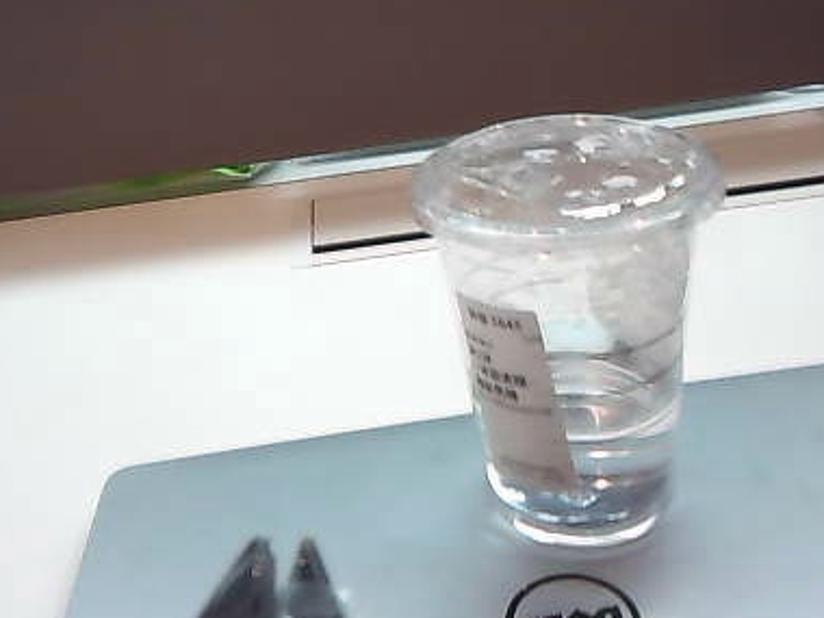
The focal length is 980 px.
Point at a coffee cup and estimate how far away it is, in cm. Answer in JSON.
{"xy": [573, 324], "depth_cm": 30.8}
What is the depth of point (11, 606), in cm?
37.1
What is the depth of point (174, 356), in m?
0.535
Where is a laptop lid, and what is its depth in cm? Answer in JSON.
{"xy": [816, 530], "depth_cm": 33.0}
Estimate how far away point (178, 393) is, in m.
0.498
